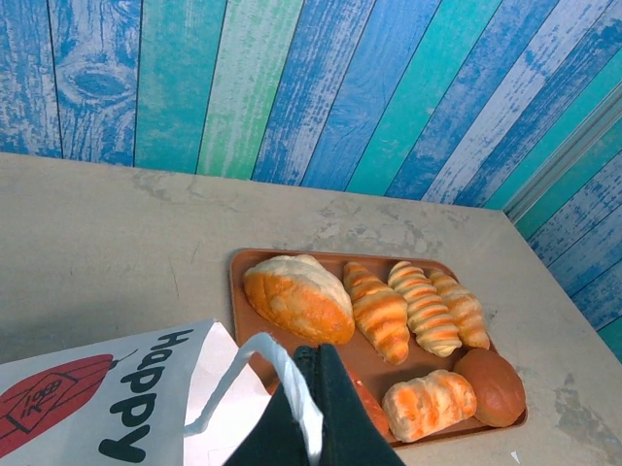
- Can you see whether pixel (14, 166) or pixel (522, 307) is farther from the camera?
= pixel (522, 307)
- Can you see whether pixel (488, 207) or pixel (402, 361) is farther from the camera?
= pixel (488, 207)
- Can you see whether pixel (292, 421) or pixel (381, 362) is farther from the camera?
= pixel (381, 362)
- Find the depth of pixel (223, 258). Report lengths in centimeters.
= 51.0
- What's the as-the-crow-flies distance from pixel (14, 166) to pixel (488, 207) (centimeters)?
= 91.9
